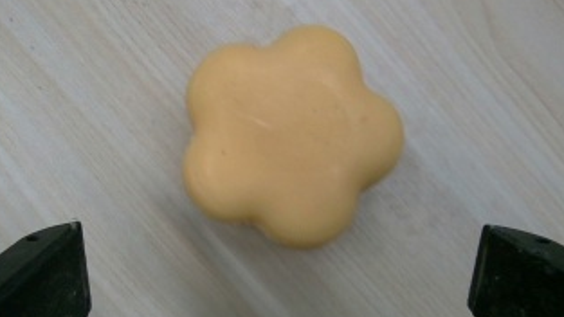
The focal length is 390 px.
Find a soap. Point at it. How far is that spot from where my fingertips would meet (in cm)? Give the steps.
Where the fingertips would meet: at (273, 233), depth ≈ 11.2 cm
Soap: at (292, 134), depth ≈ 10.8 cm
Forward = object depth - fingertip depth = 10.8 - 11.2 = -0.4 cm
Right of the fingertips ≈ 0.5 cm
Down from the fingertips ≈ -2.7 cm
Distance = √(forward² + right² + down²) = √((-0.4)² + 0.5² + (-2.7)²) = 2.8 cm
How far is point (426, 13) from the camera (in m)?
0.14
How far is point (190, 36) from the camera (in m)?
0.14
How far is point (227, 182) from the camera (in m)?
0.11
